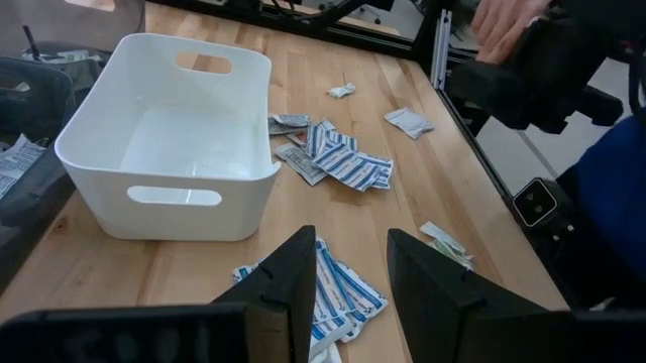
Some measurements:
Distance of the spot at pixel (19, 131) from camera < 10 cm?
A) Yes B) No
B
